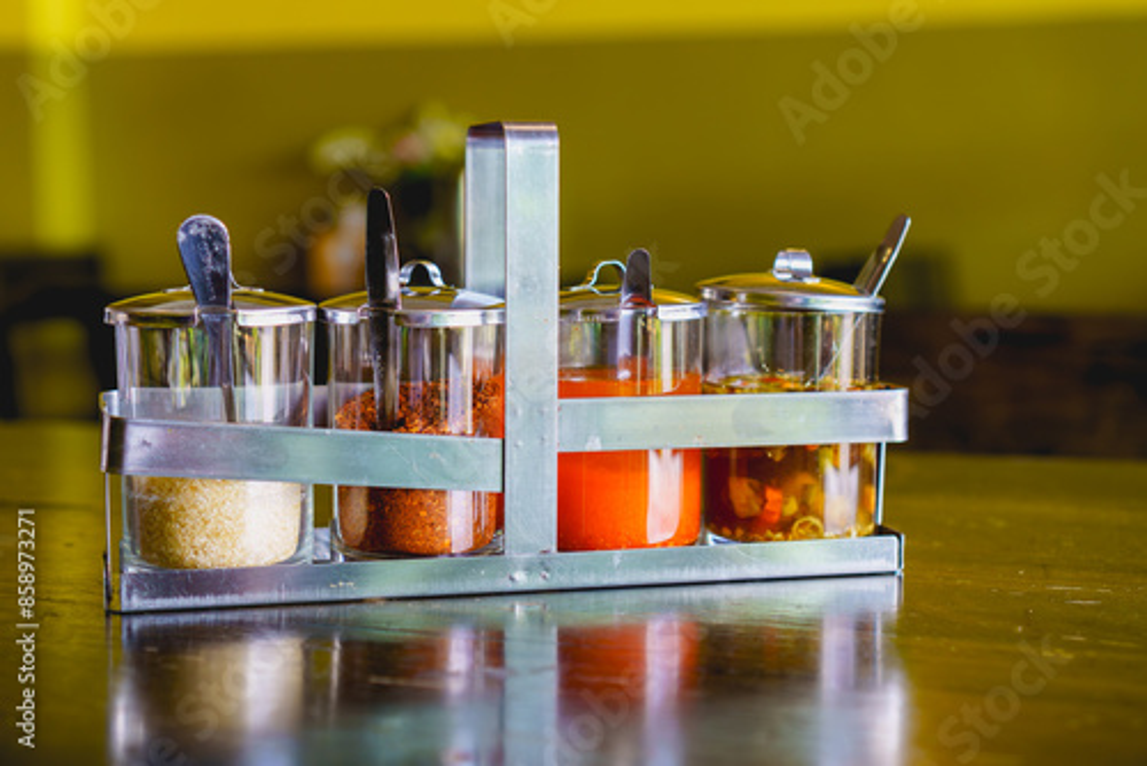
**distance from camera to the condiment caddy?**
I'd estimate 71.6 cm.

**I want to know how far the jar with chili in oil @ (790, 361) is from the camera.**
Roughly 77.0 cm.

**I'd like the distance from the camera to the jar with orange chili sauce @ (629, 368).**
Its depth is about 75.1 cm.

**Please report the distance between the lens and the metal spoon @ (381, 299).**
Approximately 71.1 cm.

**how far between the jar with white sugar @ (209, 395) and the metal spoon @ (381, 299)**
About 7.2 cm.

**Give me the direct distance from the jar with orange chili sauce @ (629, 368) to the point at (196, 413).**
I get 16.7 cm.

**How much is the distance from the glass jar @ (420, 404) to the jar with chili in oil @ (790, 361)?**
Just about 15.2 cm.

